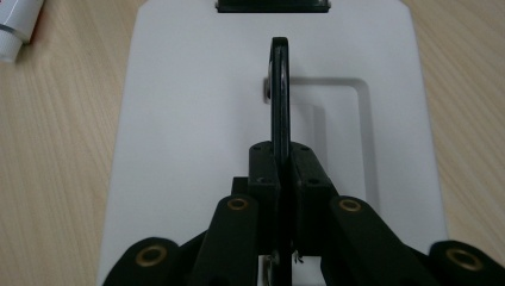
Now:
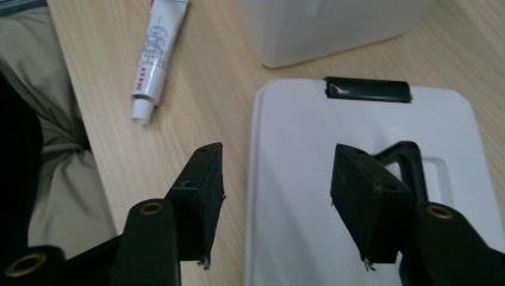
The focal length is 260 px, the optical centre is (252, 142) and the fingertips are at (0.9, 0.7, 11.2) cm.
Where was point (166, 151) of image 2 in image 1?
[39, 94]
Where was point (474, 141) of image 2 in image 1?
[409, 55]
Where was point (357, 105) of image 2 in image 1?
[256, 20]
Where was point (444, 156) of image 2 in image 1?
[366, 76]
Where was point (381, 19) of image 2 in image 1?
out of view
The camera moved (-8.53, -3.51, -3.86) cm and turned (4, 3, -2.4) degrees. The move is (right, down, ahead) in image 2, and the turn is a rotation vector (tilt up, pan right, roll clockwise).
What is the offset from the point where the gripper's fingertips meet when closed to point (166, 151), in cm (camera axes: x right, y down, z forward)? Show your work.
Same point in image 1: (39, 94)
Lens distortion: small
Without the rotation = (39, 94) rotated by (-4, -3, 2.4) degrees = (20, 101)
Shift in x = 20 - 166 = -146 px
Pixels from centre = 20 - 252 = -232 px
Depth = (focal length · move right - pixels from centre · move ahead) / shift = (260 · (-8.53) - (-232) · (-3.86)) / (-146) = (-2217.8 - 895.52) / (-146) = -3113.32 / (-146) = 21.3 cm
Right of the camera = (x - centre x) · depth / focal length = (166 - 252) · 21.3 / 260 = -7.0 cm
Down from the camera = (y - centre y) · depth / focal length = (151 - 142) · 21.3 / 260 = 0.7 cm
From the fingertips = (right, down, depth) - fingertips = (-7.0, 0.7, 21.3) - (0.9, 0.7, 11.2) = (-7.9, 0.0, 10.1) cm
Is that point where the fingertips would close? no
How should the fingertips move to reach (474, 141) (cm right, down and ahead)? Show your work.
Same point in image 1: (409, 55)
Lens distortion: small
Without the rotation = (409, 55) rotated by (-4, -3, 2.4) degrees = (391, 83)
Shift in x = 391 - 474 = -83 px
Pixels from centre = 391 - 252 = 139 px
Depth = (focal length · move right - pixels from centre · move ahead) / shift = (260 · (-8.53) - 139 · (-3.86)) / (-83) = (-2217.8 - (-536.54)) / (-83) = -1681.26 / (-83) = 20.3 cm
Right of the camera ≈ 17.6 cm
Down from the camera ≈ -0.1 cm
From the fingertips = (right, down, depth) - fingertips = (17.6, -0.1, 20.3) - (0.9, 0.7, 11.2) = (16.7, -0.8, 9.1) cm
Is that point where the fingertips would close? no
